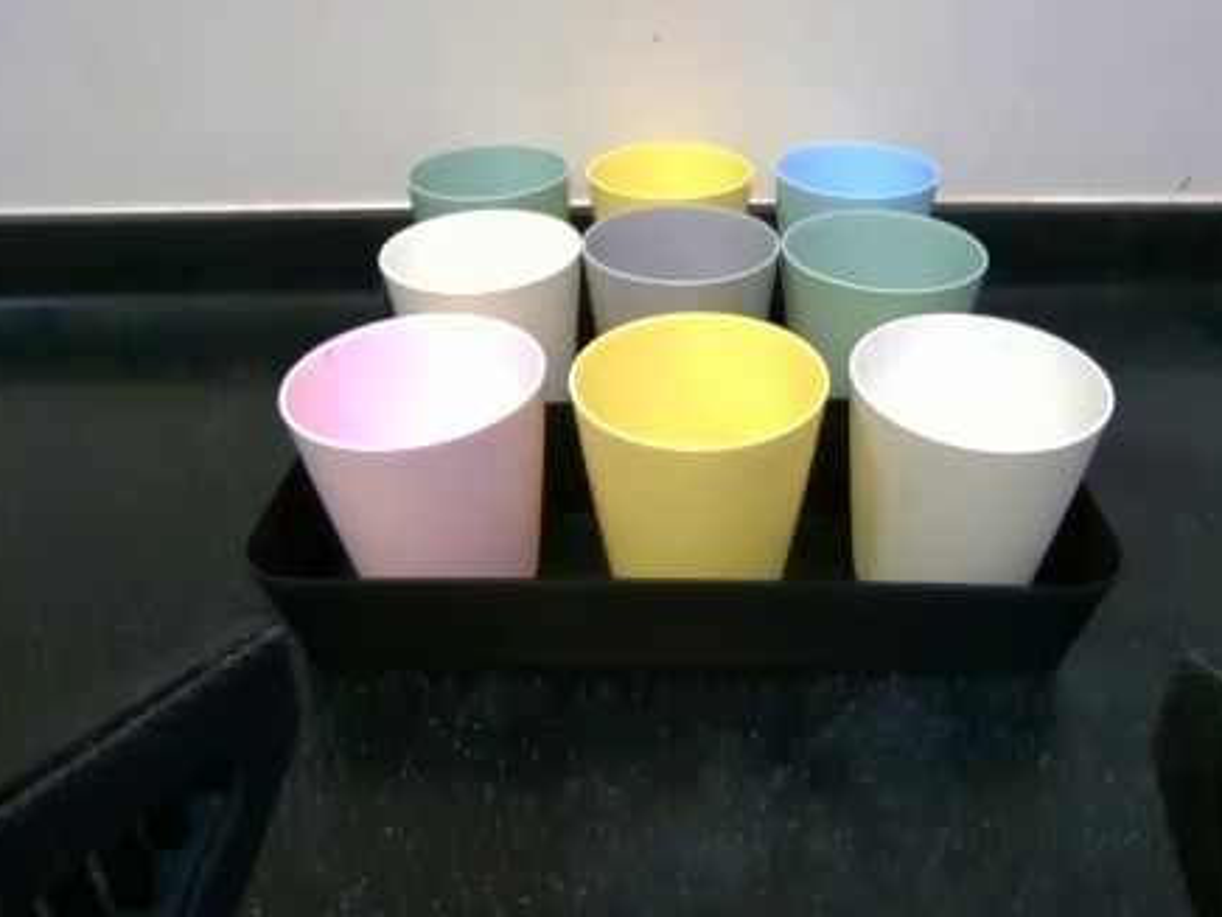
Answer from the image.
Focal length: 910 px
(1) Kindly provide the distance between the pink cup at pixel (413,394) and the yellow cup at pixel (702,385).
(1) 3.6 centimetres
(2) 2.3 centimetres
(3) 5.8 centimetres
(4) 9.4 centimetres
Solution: (4) 9.4 centimetres
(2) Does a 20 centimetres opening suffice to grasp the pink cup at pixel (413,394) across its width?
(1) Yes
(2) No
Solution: (1) Yes
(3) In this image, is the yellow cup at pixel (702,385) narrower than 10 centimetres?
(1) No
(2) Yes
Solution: (2) Yes
